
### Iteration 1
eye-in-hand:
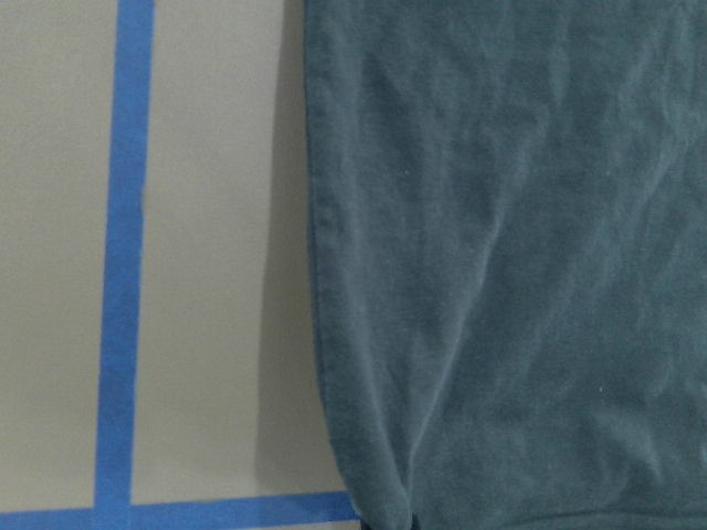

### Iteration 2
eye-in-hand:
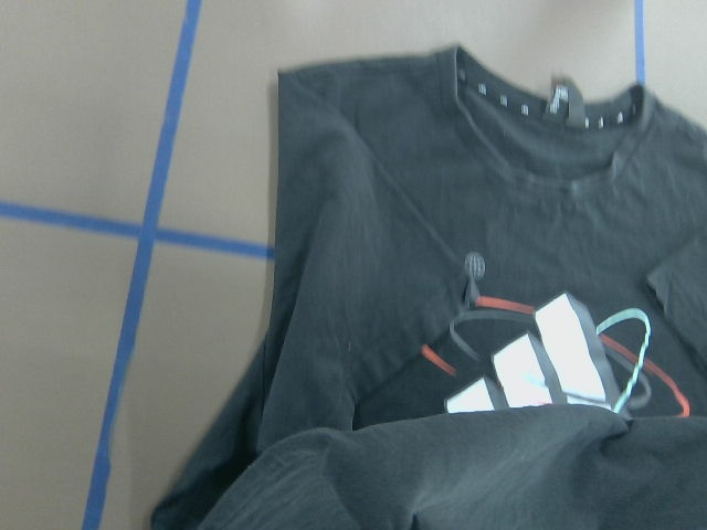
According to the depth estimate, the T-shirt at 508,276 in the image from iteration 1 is 17.6 cm from the camera.
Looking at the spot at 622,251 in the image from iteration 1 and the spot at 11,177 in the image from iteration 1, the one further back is the spot at 622,251 in the image from iteration 1.
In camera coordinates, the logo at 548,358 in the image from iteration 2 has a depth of 39.4 cm.
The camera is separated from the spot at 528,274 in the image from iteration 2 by 40.6 cm.
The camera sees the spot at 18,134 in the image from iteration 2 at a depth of 34.1 cm.
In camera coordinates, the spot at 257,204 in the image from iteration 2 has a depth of 37.2 cm.
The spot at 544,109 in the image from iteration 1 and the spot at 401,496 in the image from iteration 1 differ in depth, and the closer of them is the spot at 401,496 in the image from iteration 1.
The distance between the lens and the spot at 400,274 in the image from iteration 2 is 38.1 cm.
